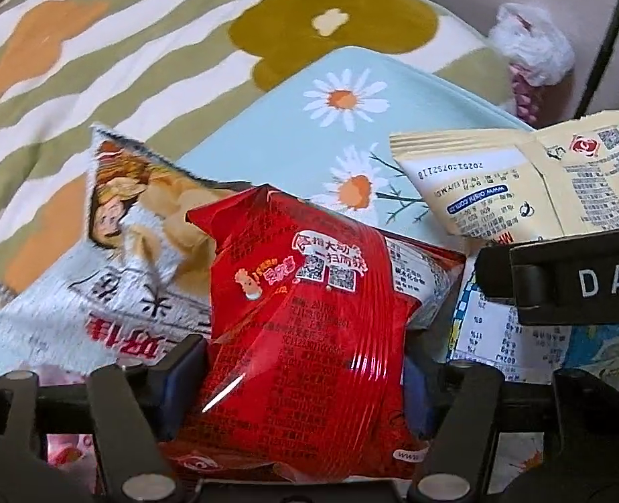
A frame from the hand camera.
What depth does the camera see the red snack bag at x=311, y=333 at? ~0.126 meters
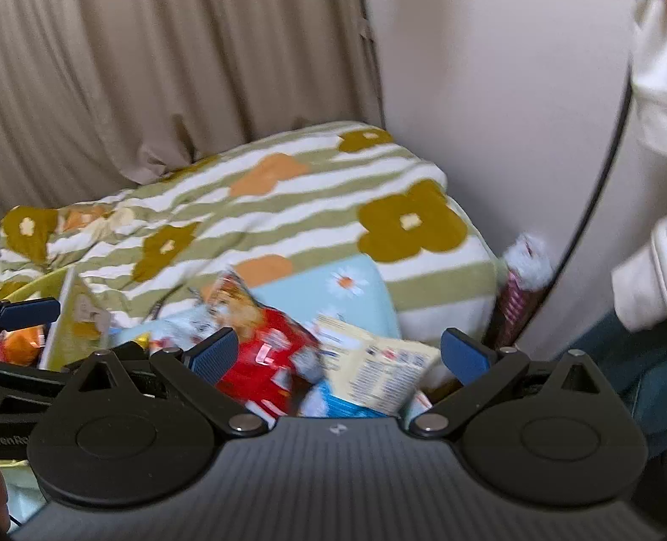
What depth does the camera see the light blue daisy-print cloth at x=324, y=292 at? ~0.403 meters
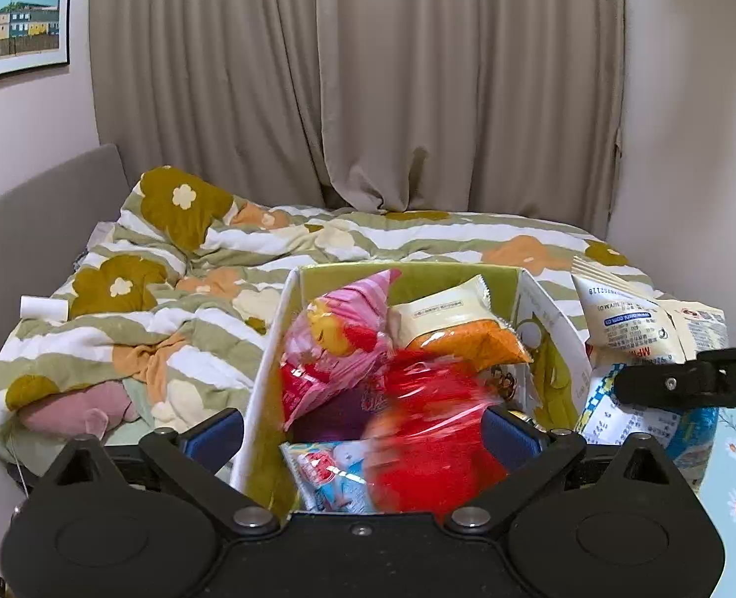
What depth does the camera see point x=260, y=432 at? ~0.204 meters
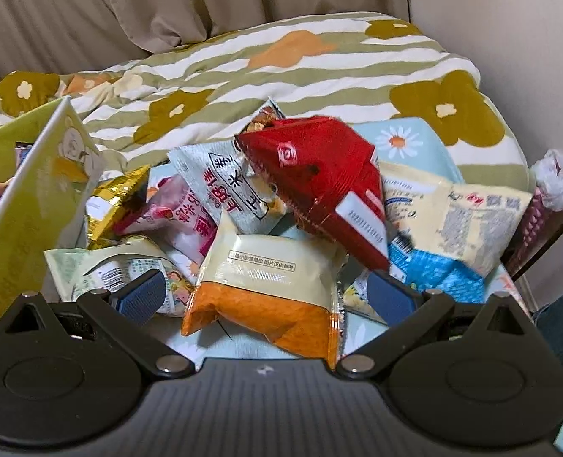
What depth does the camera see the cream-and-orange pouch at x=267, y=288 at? ~0.194 meters
